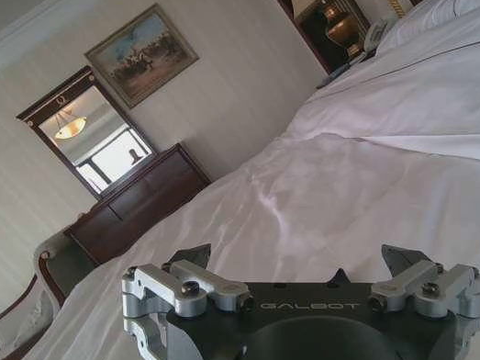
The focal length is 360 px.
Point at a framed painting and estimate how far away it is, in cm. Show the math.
Pixel: (147, 51)
Endpoints: (107, 81), (176, 30)
Apparent span = √((176 - 107)² + (81 - 30)²) = 86 px
True span ≈ 76.5 cm
Distance = focal length × true span / apparent span = 360 × 76.5 / 86 = 320.2 cm
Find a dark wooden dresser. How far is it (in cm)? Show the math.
Pixel: (169, 180)
Endpoints: (83, 248), (193, 161)
Apparent span = √((193 - 83)² + (248 - 161)²) = 140 px
True span ≈ 111.4 cm
Distance = focal length × true span / apparent span = 360 × 111.4 / 140 = 286.5 cm
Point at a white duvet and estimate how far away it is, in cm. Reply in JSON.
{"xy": [440, 151], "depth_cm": 45.6}
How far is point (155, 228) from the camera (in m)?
1.47
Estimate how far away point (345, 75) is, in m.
1.29
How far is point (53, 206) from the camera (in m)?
3.19
